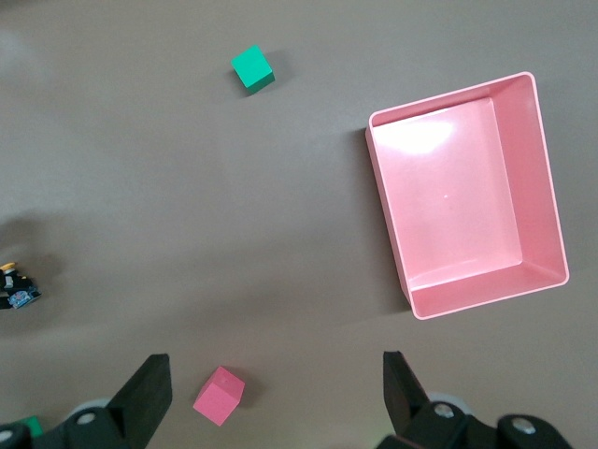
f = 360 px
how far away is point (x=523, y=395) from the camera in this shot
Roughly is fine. 671 millimeters
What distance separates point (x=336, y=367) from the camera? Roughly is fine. 671 millimeters
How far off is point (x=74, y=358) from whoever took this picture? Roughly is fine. 677 millimeters
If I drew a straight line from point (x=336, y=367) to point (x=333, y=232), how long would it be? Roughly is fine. 254 millimeters
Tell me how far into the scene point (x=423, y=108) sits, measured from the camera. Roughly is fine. 559 millimeters
